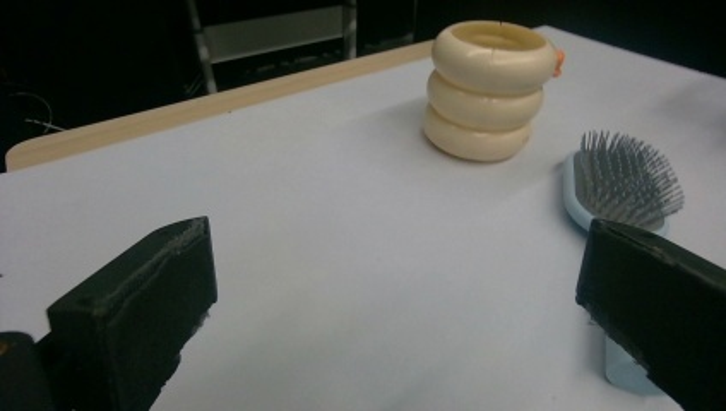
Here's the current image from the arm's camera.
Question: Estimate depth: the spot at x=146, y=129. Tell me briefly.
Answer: 41.1 cm, roughly.

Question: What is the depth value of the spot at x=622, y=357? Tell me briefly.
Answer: Looks like 18.4 cm.

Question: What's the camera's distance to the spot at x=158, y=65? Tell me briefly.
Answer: Somewhere near 134.8 cm.

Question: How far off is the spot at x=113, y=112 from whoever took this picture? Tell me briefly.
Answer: Around 144.0 cm.

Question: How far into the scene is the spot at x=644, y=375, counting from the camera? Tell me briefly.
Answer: Around 18.3 cm.

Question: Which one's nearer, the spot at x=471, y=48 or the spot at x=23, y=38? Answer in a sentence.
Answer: That would be the spot at x=471, y=48.

